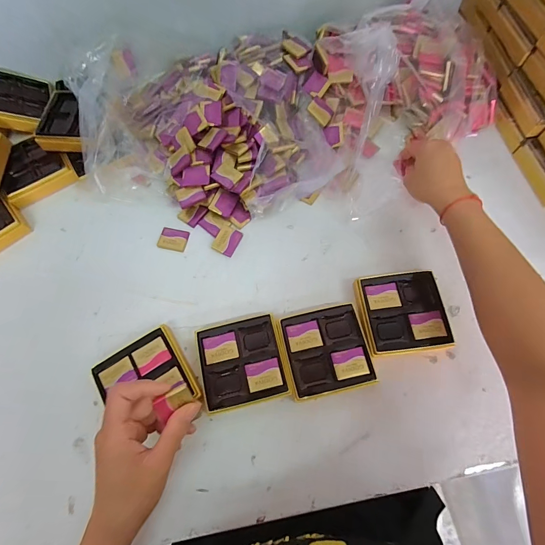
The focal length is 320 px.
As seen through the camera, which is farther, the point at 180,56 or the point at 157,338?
the point at 180,56

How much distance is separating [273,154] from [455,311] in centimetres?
33.0

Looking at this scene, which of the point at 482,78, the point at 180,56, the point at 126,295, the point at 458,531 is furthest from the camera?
the point at 458,531

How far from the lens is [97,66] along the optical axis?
43.7 cm

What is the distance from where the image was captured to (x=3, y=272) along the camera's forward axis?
0.458 metres

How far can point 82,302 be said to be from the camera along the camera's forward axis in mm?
438

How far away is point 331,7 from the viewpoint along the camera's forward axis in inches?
21.37

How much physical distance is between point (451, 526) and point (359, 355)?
636mm

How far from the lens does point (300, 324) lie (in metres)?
0.387

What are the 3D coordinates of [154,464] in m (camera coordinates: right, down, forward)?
(-0.098, 0.160, 0.267)

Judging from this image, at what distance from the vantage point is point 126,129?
483mm

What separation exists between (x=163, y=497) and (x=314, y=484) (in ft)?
0.542

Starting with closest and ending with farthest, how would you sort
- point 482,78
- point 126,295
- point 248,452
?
point 248,452 → point 126,295 → point 482,78

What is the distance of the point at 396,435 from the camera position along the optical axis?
0.362m

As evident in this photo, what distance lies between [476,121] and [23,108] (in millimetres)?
736

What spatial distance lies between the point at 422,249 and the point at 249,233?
0.246m

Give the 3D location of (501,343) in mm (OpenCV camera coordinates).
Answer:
(220, 69, 308)

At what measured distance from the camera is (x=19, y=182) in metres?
0.496

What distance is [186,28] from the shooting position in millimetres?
552

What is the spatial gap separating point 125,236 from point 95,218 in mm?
59

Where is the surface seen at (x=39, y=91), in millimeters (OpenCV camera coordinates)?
(-407, -316, 559)

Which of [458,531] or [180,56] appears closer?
[180,56]
